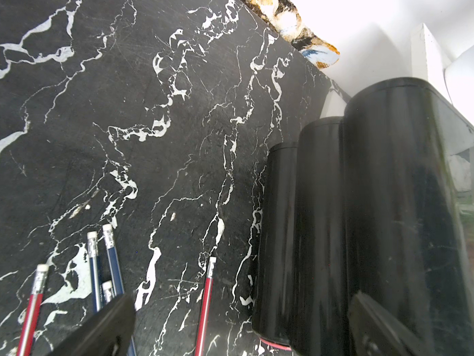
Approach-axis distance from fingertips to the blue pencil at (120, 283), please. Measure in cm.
7.2 centimeters.

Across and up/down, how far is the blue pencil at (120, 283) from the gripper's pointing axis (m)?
0.104 meters to the left, 0.073 meters down.

